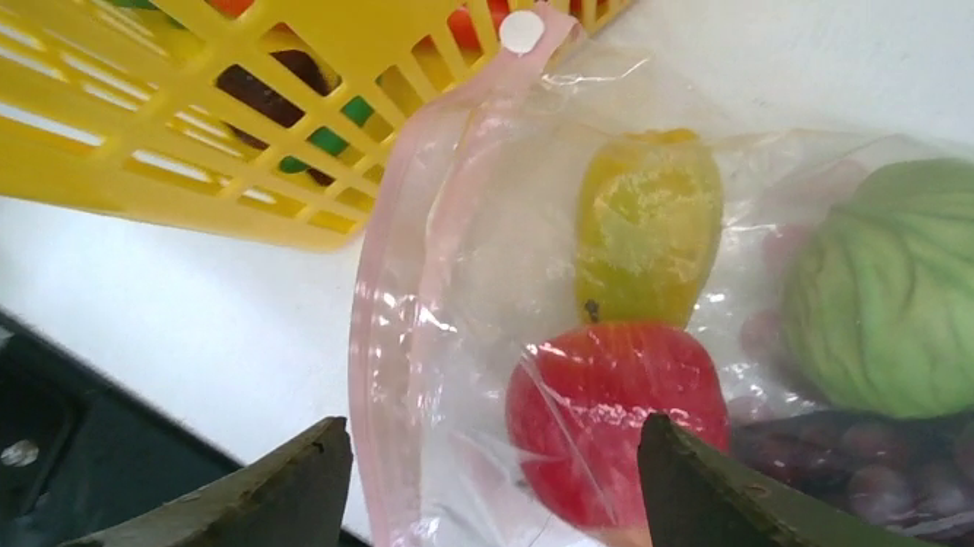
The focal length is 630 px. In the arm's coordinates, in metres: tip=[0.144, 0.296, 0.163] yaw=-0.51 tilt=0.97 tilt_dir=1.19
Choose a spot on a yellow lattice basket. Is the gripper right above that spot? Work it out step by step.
Yellow lattice basket: pixel (62, 102)
Spot straight below the gripper: (526, 424)
Gap right in the picture ~ -0.082 m
Gap up in the picture ~ 0.069 m
Picture right, in the arm's axes = (cos(yaw), sin(yaw)) = (cos(-0.51), sin(-0.51)) = (0.873, -0.488)
Picture up, in the arm's axes = (-sin(yaw), cos(yaw)) = (0.488, 0.873)
Move = gap right * picture right + gap up * picture up = -0.082 * (0.873, -0.488) + 0.069 * (0.488, 0.873) = (-0.038, 0.100) m
New position = tip + move = (0.144, 0.296) + (-0.038, 0.100) = (0.106, 0.396) m
Length of the move = sqrt((-0.038)**2 + 0.100**2) = 0.107 m
Lined up (within 0.02 m)? 0.107 >= 0.02, so no
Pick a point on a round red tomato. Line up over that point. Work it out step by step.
Round red tomato: pixel (615, 372)
Spot straight below the gripper: (526, 424)
Gap right in the picture ~ 0.028 m
Gap up in the picture ~ 0.016 m
Picture right, in the arm's axes = (cos(yaw), sin(yaw)) = (cos(-0.51), sin(-0.51)) = (0.873, -0.488)
Picture up, in the arm's axes = (-sin(yaw), cos(yaw)) = (0.488, 0.873)
Move = gap right * picture right + gap up * picture up = 0.028 * (0.873, -0.488) + 0.016 * (0.488, 0.873) = (0.032, 0.000) m
New position = tip + move = (0.144, 0.296) + (0.032, 0.000) = (0.176, 0.296) m
Length of the move = sqrt(0.032**2 + 0.000**2) = 0.032 m
Lined up before the move (within 0.02 m)? 0.032 >= 0.02, so no
